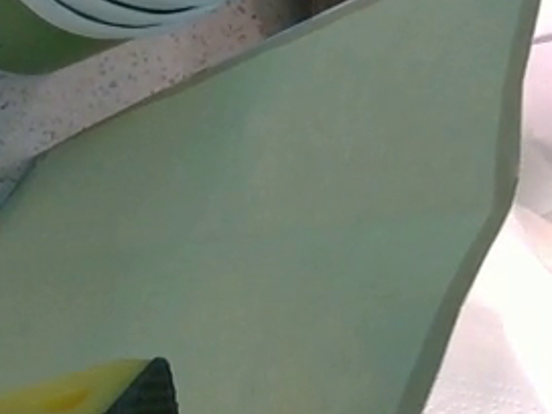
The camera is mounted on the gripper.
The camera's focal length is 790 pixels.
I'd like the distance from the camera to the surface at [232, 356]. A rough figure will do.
~13cm
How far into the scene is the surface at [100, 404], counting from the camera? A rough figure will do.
~8cm
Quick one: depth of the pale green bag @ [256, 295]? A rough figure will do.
~13cm
